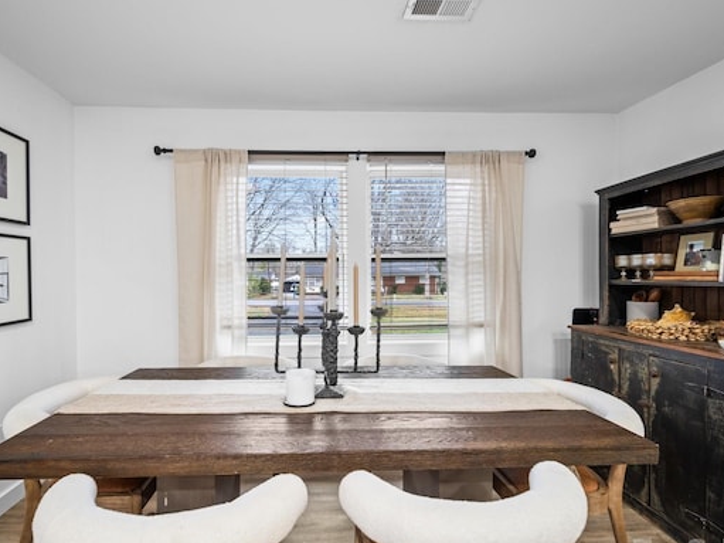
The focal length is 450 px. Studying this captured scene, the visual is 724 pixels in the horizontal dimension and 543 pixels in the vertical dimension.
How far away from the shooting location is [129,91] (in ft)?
9.28

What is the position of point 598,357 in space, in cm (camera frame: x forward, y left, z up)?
(280, -141, -52)

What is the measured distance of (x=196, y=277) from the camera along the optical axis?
3049 millimetres

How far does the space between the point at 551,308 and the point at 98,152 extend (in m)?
3.52

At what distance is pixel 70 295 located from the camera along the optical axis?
2.98 m

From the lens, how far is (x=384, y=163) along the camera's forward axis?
333cm

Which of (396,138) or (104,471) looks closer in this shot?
(104,471)

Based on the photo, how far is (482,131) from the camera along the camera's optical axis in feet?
11.2

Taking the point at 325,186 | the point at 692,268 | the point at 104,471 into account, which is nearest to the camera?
the point at 104,471

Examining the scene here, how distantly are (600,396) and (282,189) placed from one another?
2.35 metres

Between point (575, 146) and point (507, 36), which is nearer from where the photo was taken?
point (507, 36)

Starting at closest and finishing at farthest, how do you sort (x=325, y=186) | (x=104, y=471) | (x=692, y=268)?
(x=104, y=471) < (x=692, y=268) < (x=325, y=186)

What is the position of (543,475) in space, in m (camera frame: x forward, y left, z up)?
(1.17, -0.46, -0.52)

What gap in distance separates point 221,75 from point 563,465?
261 centimetres

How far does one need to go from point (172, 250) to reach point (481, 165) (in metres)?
2.31

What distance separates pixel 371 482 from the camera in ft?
3.72

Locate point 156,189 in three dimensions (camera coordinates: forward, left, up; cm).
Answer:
(312, 149, 59)

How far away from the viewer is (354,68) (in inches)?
103

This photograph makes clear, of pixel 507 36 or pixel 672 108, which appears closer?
pixel 507 36

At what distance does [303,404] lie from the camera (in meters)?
1.73

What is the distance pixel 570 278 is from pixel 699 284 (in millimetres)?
1072

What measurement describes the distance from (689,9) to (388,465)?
2.41 meters

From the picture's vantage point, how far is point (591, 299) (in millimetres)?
3536
